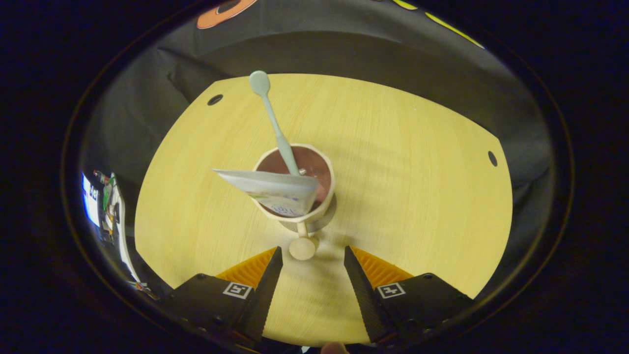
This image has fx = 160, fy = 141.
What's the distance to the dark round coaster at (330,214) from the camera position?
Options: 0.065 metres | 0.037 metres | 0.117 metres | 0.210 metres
0.210 metres
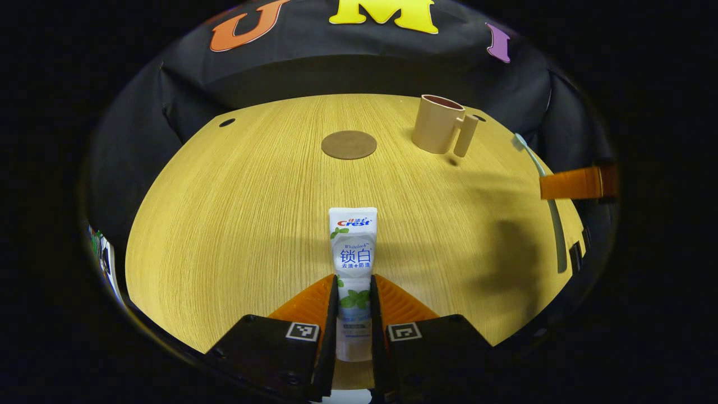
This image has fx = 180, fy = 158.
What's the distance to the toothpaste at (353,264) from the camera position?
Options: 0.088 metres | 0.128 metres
0.128 metres
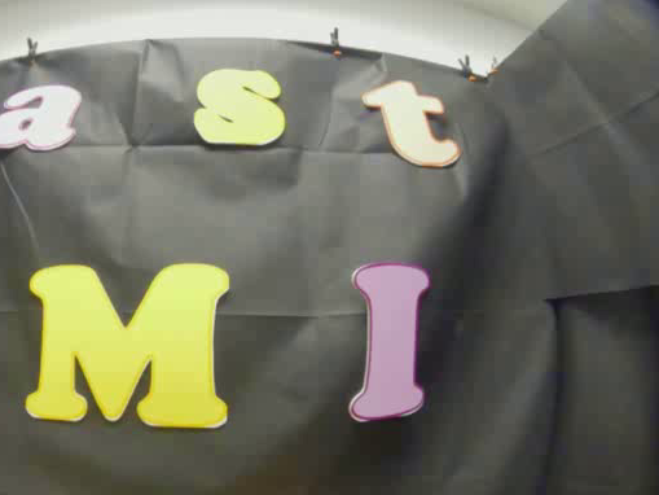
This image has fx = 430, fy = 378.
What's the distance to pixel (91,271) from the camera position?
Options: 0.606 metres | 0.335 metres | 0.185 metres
0.606 metres
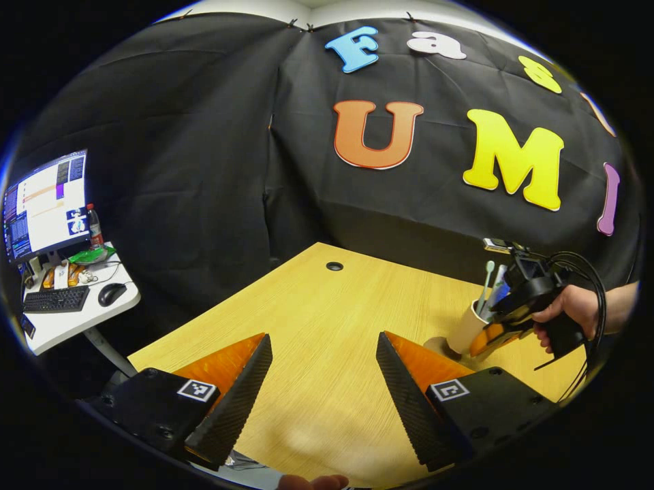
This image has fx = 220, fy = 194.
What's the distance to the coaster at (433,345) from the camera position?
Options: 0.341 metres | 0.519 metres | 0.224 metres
0.341 metres
